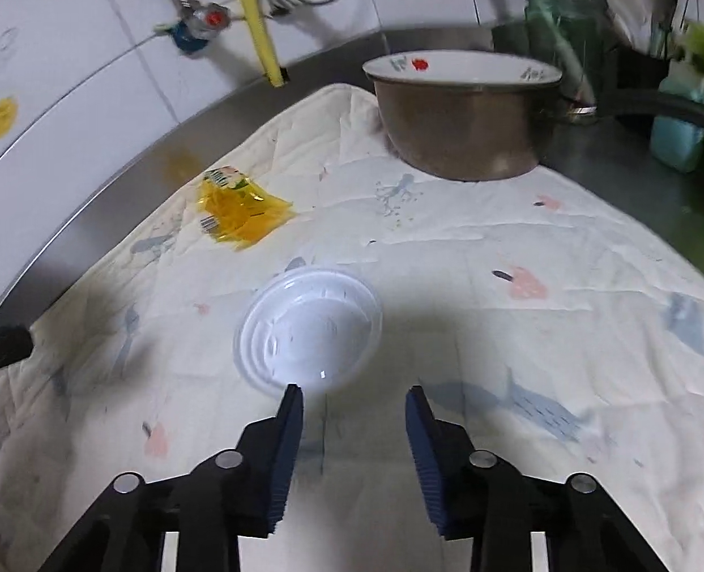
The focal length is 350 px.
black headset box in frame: no
white plastic lid visible: yes
farther object (the spot at pixel (272, 55) | the spot at pixel (204, 351)): spot at pixel (272, 55)
the metal pot range from camera (centimetres): 23.2
